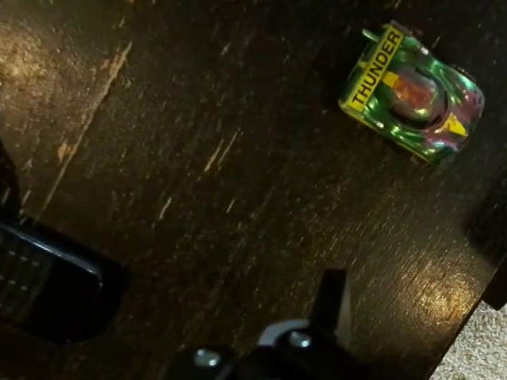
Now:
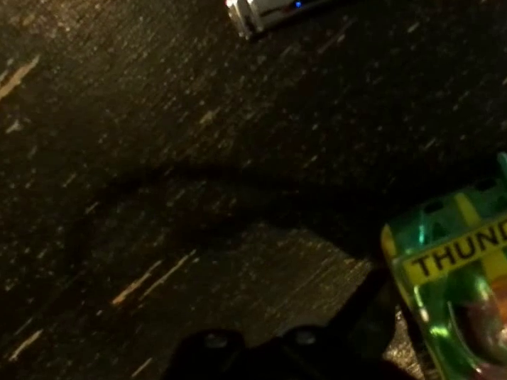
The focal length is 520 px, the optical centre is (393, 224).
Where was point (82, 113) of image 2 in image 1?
[159, 67]
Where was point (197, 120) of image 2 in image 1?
[220, 54]
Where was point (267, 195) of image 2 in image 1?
[269, 85]
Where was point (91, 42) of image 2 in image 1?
[154, 27]
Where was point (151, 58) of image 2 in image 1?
[186, 26]
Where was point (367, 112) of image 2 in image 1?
[308, 22]
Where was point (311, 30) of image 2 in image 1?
out of view
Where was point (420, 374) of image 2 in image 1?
on the gripper
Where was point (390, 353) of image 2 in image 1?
on the gripper
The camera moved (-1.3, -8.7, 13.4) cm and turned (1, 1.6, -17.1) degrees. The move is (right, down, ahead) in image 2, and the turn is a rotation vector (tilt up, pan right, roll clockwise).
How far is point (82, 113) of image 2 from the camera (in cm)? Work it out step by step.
Match in image 1: (159, 67)
Lens distortion: small
With the camera's turn undone = (159, 67) rotated by (-1, -1.6, 17.1) degrees = (199, 11)
Parallax in x = 199 - 82 = 117 px
Pixels from centre = 199 - 393 = -194 px
Depth = (focal length * move right - pixels from centre * move ahead) / parallax = (520 * (-1.3) - (-194) * 13.4) / 117 = (-676 - (-2599.6)) / 117 = 1923.6 / 117 = 16.4 cm
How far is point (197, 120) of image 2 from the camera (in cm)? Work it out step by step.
Match in image 1: (220, 54)
Lens distortion: small
With the camera's turn undone = (220, 54) rotated by (-1, -1.6, 17.1) degrees = (262, 17)
Parallax in y = 17 - 120 = -103 px
Pixels from centre = 17 - 224 = -207 px
Depth = (focal length * move down - pixels from centre * move ahead) / parallax = (520 * (-8.7) - (-207) * 13.4) / (-103) = (-4524 - (-2773.8)) / (-103) = -1750.2 / (-103) = 17.0 cm
